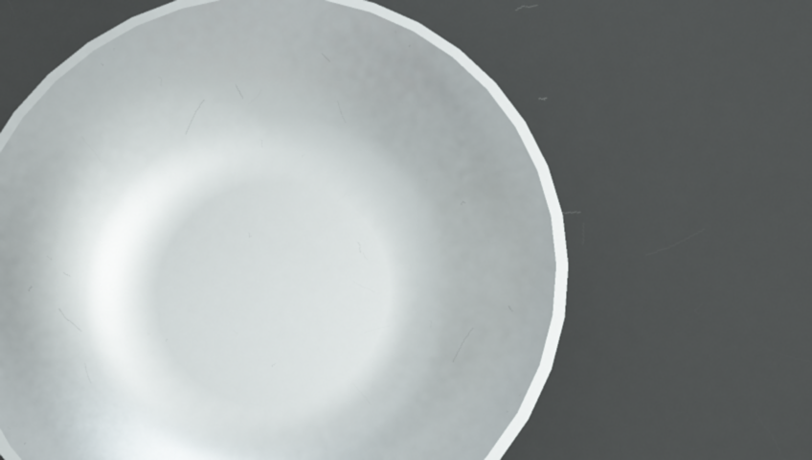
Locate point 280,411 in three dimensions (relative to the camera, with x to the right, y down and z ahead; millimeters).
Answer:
(-35, 51, 327)

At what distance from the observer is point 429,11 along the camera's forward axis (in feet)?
1.215

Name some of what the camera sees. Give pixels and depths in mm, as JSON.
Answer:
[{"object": "bowl", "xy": [273, 244], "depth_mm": 342}]

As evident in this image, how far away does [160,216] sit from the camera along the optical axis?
345mm

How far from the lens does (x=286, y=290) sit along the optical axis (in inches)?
13.31

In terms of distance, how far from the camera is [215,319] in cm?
33.6

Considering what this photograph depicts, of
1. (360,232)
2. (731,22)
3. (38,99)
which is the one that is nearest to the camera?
(38,99)

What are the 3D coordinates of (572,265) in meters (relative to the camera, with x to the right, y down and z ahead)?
(0.049, 0.011, 0.344)

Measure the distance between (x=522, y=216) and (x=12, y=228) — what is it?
14.1 centimetres

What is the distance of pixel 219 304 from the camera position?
1.106ft

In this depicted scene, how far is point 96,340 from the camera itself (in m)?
0.330

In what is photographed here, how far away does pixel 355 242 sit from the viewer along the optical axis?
1.124ft

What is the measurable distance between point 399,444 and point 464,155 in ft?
0.274

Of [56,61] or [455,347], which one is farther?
[56,61]

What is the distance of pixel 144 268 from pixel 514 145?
113 mm

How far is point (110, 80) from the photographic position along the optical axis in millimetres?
335

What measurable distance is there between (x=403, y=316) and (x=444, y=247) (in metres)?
0.023

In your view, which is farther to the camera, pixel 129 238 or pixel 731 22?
pixel 731 22
